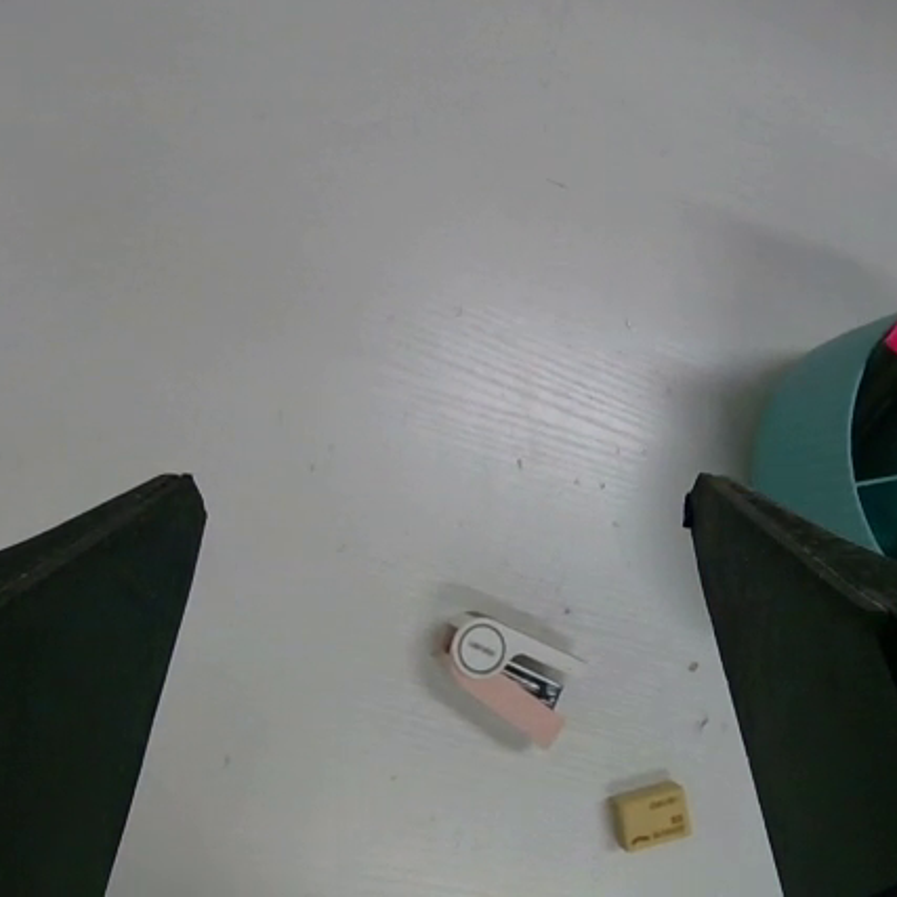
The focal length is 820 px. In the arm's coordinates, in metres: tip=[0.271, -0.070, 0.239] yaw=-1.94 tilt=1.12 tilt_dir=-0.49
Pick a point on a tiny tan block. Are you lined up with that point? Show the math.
Tiny tan block: pixel (650, 811)
Where the gripper would land if it went straight down: (337, 548)
Gap right in the picture: about 0.145 m
Gap up in the picture: about -0.119 m
Picture right, in the arm's axes = (cos(yaw), sin(yaw)) = (cos(-1.94), sin(-1.94)) = (-0.361, -0.933)
Picture up, in the arm's axes = (-sin(yaw), cos(yaw)) = (0.933, -0.361)
Move = gap right * picture right + gap up * picture up = 0.145 * (-0.361, -0.933) + (-0.119) * (0.933, -0.361) = (-0.163, -0.092) m
Target = tip + move = (0.271, -0.070) + (-0.163, -0.092) = (0.108, -0.162) m
Length of the move = sqrt((-0.163)^2 + (-0.092)^2) = 0.187 m
Lined up (within 0.02 m)? 0.187 >= 0.02, so no
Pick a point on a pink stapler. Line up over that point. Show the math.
Pink stapler: pixel (509, 679)
Where the gripper would land if it went straight down: (337, 548)
Gap right in the picture: about 0.073 m
Gap up in the picture: about -0.056 m
Picture right, in the arm's axes = (cos(yaw), sin(yaw)) = (cos(-1.94), sin(-1.94)) = (-0.361, -0.933)
Picture up, in the arm's axes = (-sin(yaw), cos(yaw)) = (0.933, -0.361)
Move = gap right * picture right + gap up * picture up = 0.073 * (-0.361, -0.933) + (-0.056) * (0.933, -0.361) = (-0.079, -0.048) m
Target = tip + move = (0.271, -0.070) + (-0.079, -0.048) = (0.192, -0.118) m
Length of the move = sqrt((-0.079)^2 + (-0.048)^2) = 0.092 m
Lined up before the move (within 0.02 m)? 0.092 >= 0.02, so no
